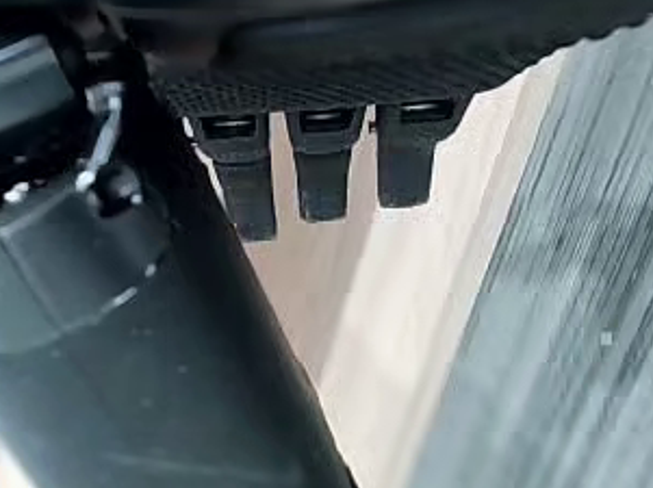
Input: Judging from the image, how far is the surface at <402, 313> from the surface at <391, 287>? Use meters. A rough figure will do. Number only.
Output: 0.03
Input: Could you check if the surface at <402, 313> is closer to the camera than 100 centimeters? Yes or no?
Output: Yes.
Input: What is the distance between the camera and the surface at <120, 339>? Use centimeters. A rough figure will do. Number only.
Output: 6
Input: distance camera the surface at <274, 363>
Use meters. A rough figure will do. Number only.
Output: 0.07
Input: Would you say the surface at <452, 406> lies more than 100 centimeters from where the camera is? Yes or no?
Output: No.
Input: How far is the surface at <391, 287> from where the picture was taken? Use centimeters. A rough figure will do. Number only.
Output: 71
